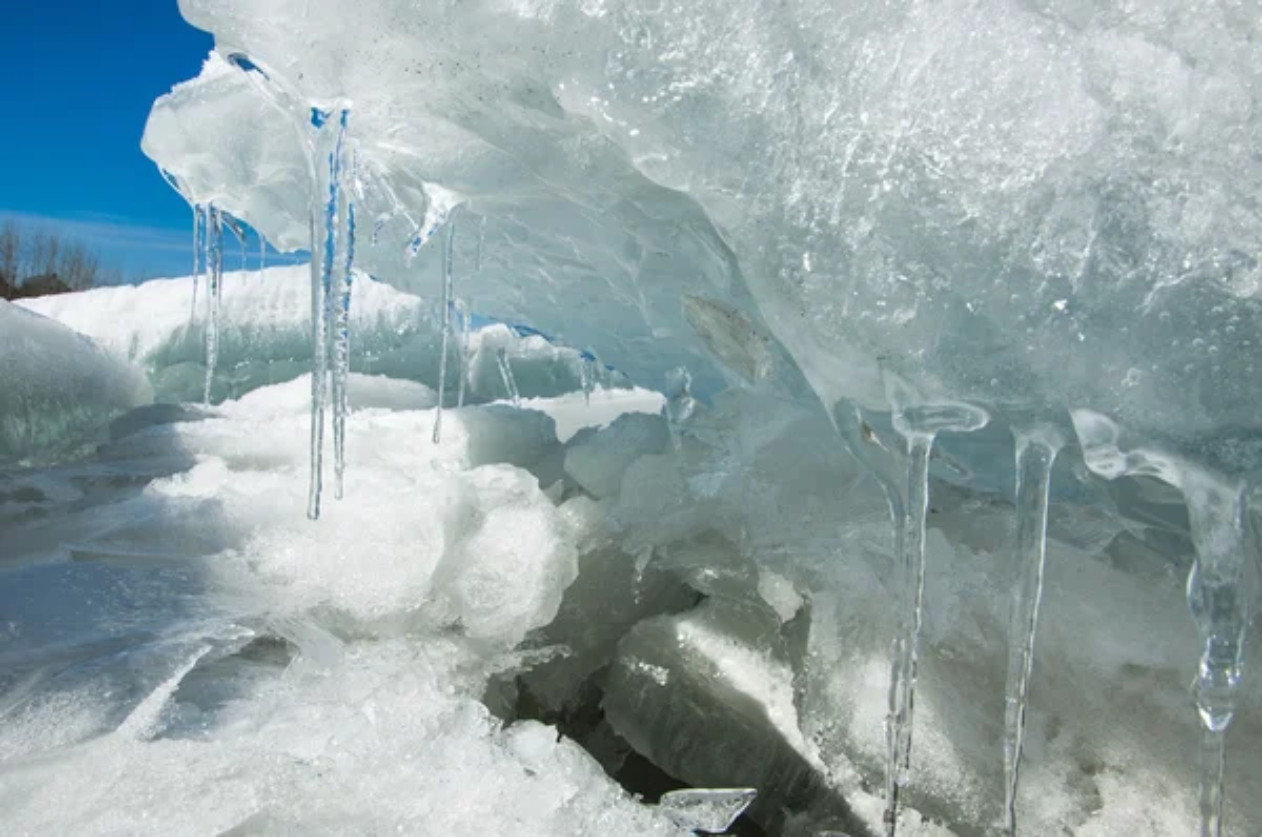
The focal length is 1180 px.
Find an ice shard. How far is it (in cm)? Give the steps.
Position in the image: (324, 272)
Opposite edges: (312, 516), (329, 112)
Size in pixels = √((329 - 312)² + (516 - 112)²) = 404 px
Actual size ≈ 29.6 cm
Depth = focal length · actual size / size in pixels = 1180 · 29.6 / 404 = 86.5 cm
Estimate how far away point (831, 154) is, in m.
0.67
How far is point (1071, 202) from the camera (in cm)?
63.3
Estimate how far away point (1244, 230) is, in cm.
61.2
